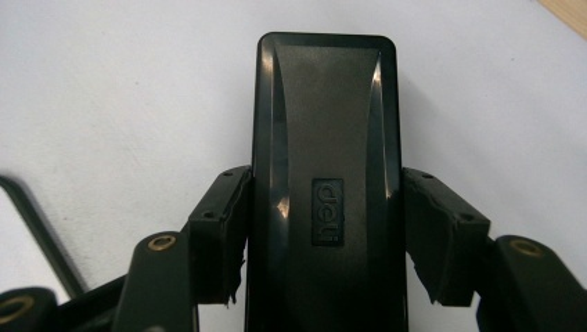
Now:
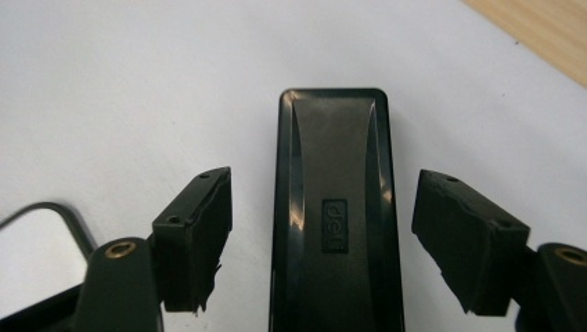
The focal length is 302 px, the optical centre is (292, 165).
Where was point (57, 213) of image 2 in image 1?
[1, 187]
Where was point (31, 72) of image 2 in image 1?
out of view
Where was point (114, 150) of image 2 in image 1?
[69, 116]
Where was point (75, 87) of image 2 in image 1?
[19, 41]
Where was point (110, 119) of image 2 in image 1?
[63, 80]
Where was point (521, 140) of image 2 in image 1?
[529, 111]
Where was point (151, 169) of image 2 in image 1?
[113, 139]
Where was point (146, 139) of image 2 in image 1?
[106, 104]
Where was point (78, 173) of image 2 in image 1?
[27, 143]
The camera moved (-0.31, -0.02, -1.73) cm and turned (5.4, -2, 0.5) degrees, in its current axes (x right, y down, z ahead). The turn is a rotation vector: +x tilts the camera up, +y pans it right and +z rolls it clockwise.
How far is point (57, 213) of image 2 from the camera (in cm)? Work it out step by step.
Match in image 1: (1, 187)
Lens distortion: small
Without the rotation = (1, 187) rotated by (-5.4, 2, -0.5) degrees = (18, 217)
Disparity in x = 18 - 57 = -39 px
Pixels from centre = 18 - 292 = -274 px
Depth = (focal length × move right - pixels from centre × move ahead) / disparity = (302 × (-0.31) - (-274) × (-1.73)) / (-39) = (-93.62 - 474.02) / (-39) = -567.64 / (-39) = 14.6 cm
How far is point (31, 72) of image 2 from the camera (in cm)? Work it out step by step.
Match in image 1: out of view, so can't triangulate
Depth ≈ 19.0 cm
